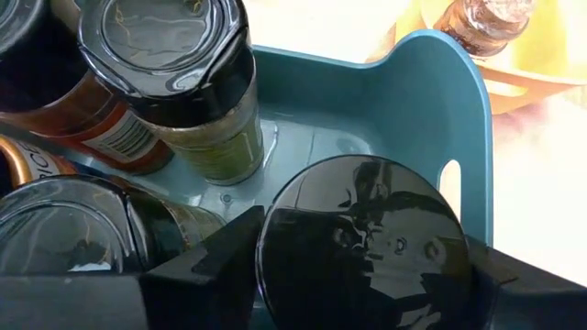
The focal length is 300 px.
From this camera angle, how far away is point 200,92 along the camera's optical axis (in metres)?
0.074

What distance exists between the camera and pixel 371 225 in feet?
0.199

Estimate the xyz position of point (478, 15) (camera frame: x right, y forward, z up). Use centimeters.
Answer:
(9.5, 15.3, 8.0)

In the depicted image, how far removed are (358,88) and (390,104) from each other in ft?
0.062

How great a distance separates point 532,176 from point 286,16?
19.4 centimetres

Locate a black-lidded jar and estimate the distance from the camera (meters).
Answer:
(361,243), 0.060 meters

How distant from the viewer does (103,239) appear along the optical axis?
65 millimetres

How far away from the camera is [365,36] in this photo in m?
0.208

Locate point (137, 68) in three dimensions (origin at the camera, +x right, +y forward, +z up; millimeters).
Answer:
(-40, 74, 25)

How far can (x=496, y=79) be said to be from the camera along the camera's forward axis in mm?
151

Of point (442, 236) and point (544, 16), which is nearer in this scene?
point (442, 236)

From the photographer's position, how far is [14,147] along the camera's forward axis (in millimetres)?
86

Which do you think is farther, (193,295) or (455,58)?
(455,58)

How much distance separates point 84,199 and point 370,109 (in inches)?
5.51

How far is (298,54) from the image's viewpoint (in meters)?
0.142

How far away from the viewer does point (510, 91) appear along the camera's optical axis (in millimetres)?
161

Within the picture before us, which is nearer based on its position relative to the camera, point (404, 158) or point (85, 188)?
point (85, 188)

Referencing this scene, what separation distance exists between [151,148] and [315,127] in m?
0.093
